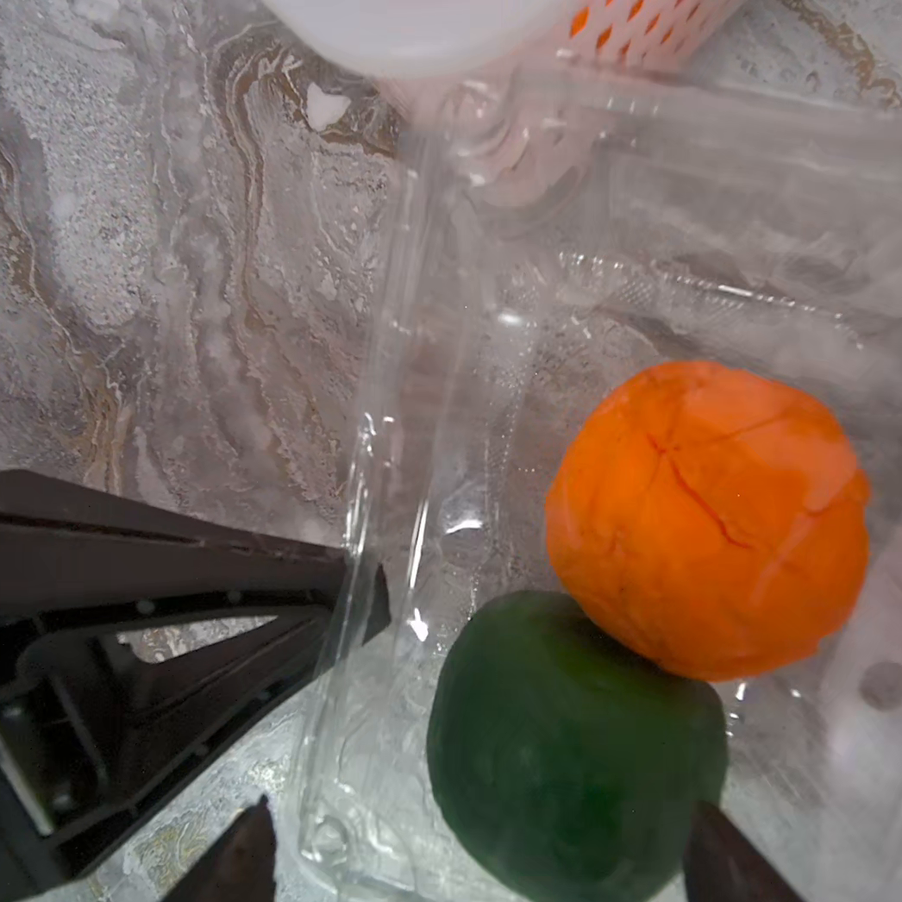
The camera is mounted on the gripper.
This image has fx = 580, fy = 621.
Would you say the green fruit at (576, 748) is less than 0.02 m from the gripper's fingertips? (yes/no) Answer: no
